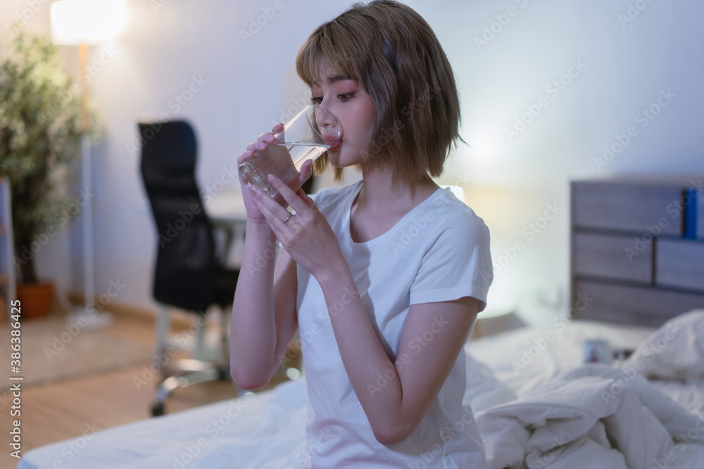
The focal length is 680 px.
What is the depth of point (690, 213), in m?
2.268
